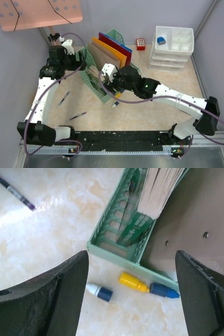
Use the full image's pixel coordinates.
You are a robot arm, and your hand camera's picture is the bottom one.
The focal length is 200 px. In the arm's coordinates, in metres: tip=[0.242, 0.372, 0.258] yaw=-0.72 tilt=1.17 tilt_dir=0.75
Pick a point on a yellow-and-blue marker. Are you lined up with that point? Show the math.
Yellow-and-blue marker: pixel (145, 285)
Spot straight below the gripper: (104, 273)
Gap right in the image ≈ 0.075 m
Gap up in the image ≈ -0.021 m
Image right, in the arm's axes = (cos(yaw), sin(yaw)) = (cos(-0.72), sin(-0.72)) = (0.752, -0.659)
Image up, in the arm's axes = (-sin(yaw), cos(yaw)) = (0.659, 0.752)
Move = gap right × image right + gap up × image up = 0.075 × (0.752, -0.659) + (-0.021) × (0.659, 0.752) = (0.043, -0.065) m
Target = tip + move = (0.242, 0.372) + (0.043, -0.065) = (0.285, 0.307) m
Distance to move = √(0.043² + (-0.065)²) = 0.078 m
Lined up (within 0.02 m)? 0.078 ≥ 0.02, so no
